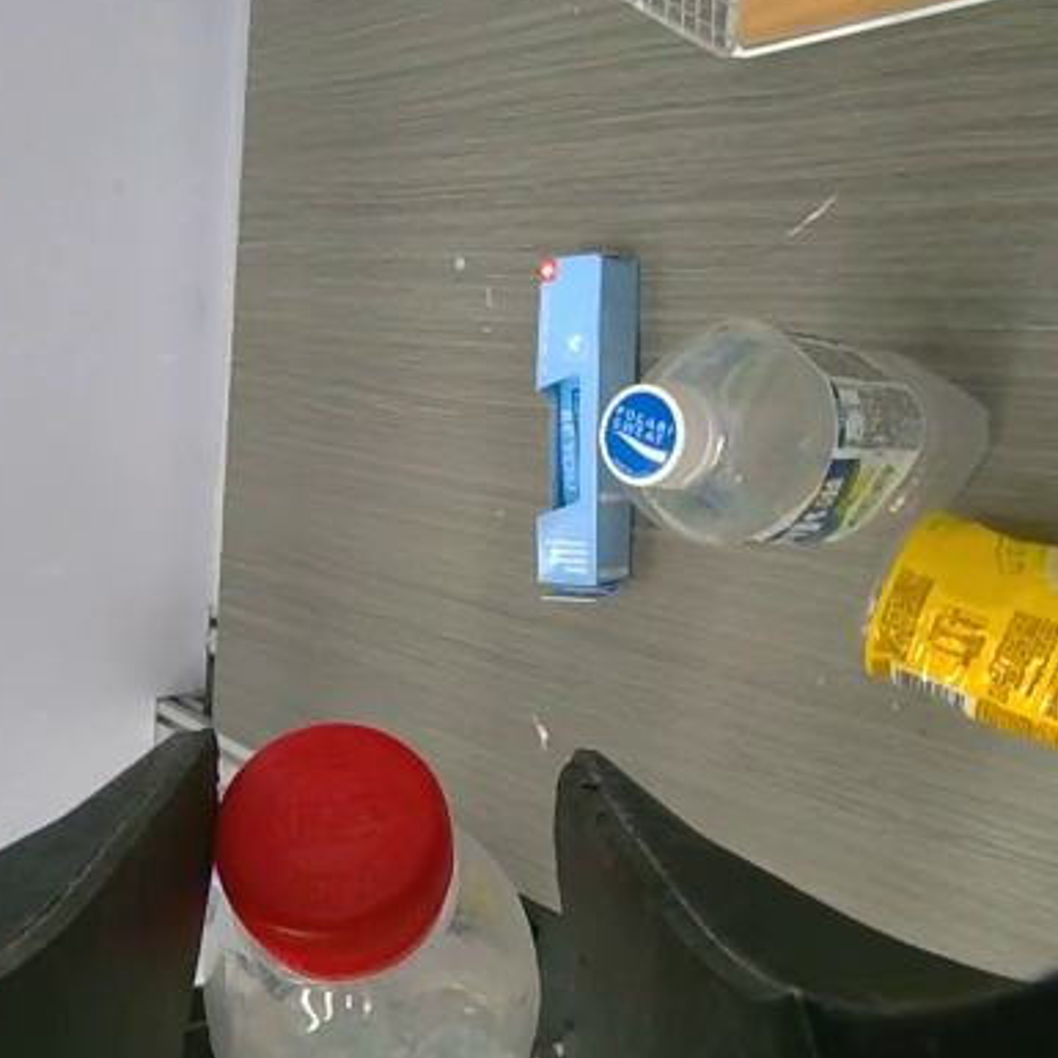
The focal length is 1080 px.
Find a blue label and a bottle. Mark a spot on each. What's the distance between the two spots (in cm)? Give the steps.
Blue label: pixel (638, 435), depth ≈ 31.0 cm
Bottle: pixel (768, 435), depth ≈ 31.6 cm
Offset in the image plane ≈ 4.0 cm
Depth offset = 31.6 - 31.0 = 0.6 cm
Straight-line distance = sqrt(offset in the image plane^2 + depth offset^2) = sqrt(4.0^2 + 0.6^2) = 4.0 cm
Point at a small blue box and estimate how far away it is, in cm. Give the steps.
Position in the image: (592, 295)
Edge pixels: (579, 600), (590, 254)
Size in pixels = sqrt((590 - 579)^2 + (600 - 254)^2) = 346 px
Real size ≈ 16.6 cm
Depth = focal length * real size / size in pixels = 1080 * 16.6 / 346 = 51.8 cm
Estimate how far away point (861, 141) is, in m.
0.445
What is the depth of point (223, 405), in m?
0.855
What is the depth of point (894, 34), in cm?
43.1
